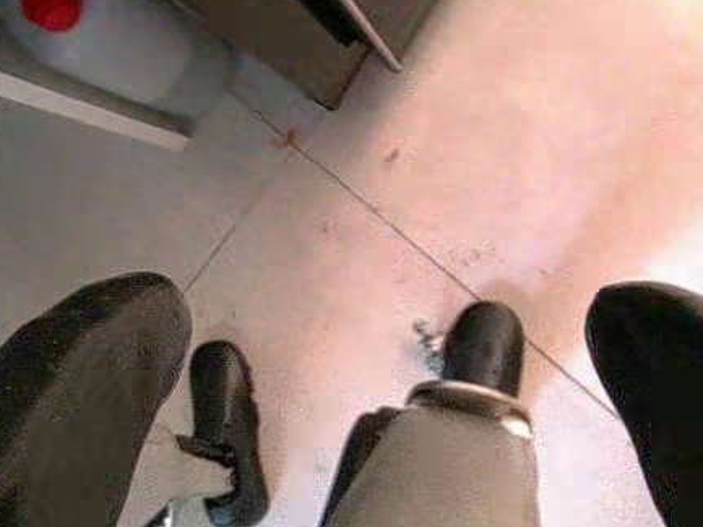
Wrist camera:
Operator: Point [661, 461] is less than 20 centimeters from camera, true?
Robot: Yes
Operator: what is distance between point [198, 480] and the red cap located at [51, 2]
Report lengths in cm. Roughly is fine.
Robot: About 40 centimeters
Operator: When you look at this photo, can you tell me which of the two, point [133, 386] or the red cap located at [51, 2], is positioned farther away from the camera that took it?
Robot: The red cap located at [51, 2]
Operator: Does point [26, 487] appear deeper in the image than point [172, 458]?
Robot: No
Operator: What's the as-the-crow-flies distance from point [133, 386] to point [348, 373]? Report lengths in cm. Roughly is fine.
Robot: About 58 centimeters
